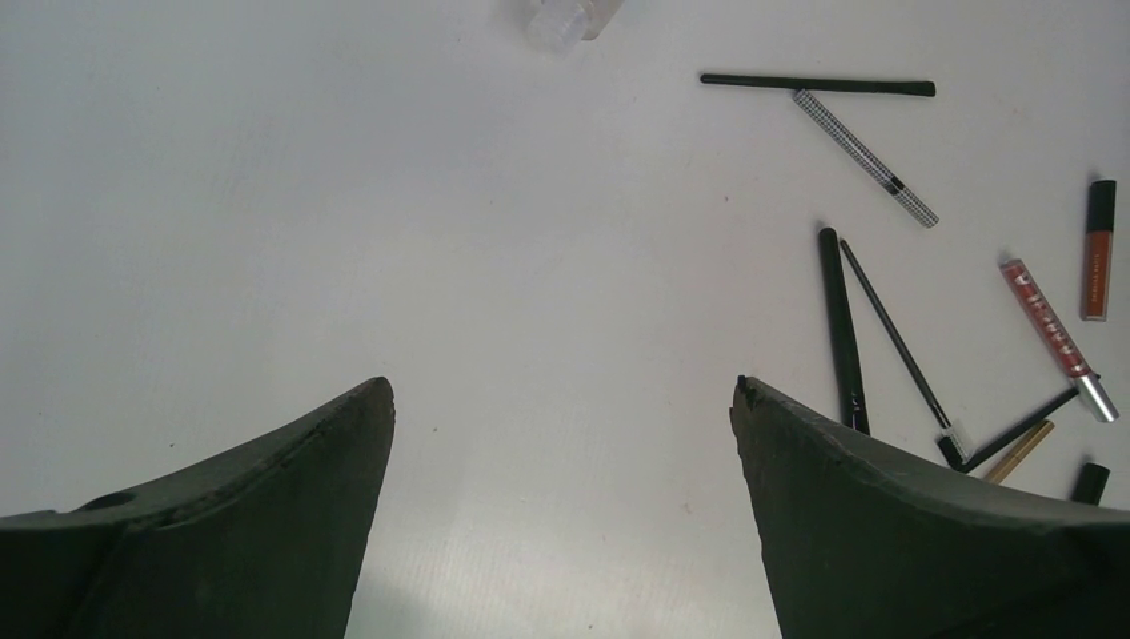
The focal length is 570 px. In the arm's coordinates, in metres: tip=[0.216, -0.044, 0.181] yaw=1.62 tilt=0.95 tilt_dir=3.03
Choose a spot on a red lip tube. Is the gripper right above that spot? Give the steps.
Red lip tube: at (1045, 320)
Going straight down, the gripper lands at: (496, 368)
Offset right in the image ~ 0.383 m
Offset up in the image ~ 0.030 m
Image right, in the arm's axes = (cos(yaw), sin(yaw)) = (cos(1.62), sin(1.62)) = (-0.049, 0.999)
Image up, in the arm's axes = (-sin(yaw), cos(yaw)) = (-0.999, -0.049)
Move = offset right * image right + offset up * image up = 0.383 * (-0.049, 0.999) + 0.030 * (-0.999, -0.049) = (-0.049, 0.381) m
New position = tip + move = (0.216, -0.044) + (-0.049, 0.381) = (0.167, 0.337) m
Distance to move = sqrt((-0.049)**2 + 0.381**2) = 0.384 m
Lined up (within 0.02 m)? 0.384 >= 0.02, so no
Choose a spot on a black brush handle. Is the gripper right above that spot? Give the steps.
Black brush handle: at (912, 87)
Going straight down, the gripper lands at: (496, 368)
Offset right in the image ~ 0.283 m
Offset up in the image ~ 0.189 m
Image right, in the arm's axes = (cos(yaw), sin(yaw)) = (cos(1.62), sin(1.62)) = (-0.049, 0.999)
Image up, in the arm's axes = (-sin(yaw), cos(yaw)) = (-0.999, -0.049)
Move = offset right * image right + offset up * image up = 0.283 * (-0.049, 0.999) + 0.189 * (-0.999, -0.049) = (-0.203, 0.273) m
New position = tip + move = (0.216, -0.044) + (-0.203, 0.273) = (0.013, 0.229) m
Distance to move = sqrt((-0.203)**2 + 0.273**2) = 0.340 m
Lined up (within 0.02 m)? 0.340 >= 0.02, so no
